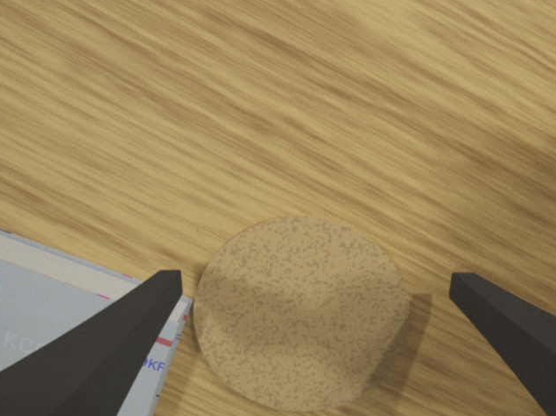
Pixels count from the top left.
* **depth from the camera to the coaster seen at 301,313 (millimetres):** 127
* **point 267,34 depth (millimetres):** 108
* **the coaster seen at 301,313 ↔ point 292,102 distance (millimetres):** 83
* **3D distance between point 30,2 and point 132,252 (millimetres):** 98
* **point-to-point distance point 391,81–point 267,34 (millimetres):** 47
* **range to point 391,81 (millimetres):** 110
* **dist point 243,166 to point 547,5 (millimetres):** 116
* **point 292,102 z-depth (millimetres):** 113
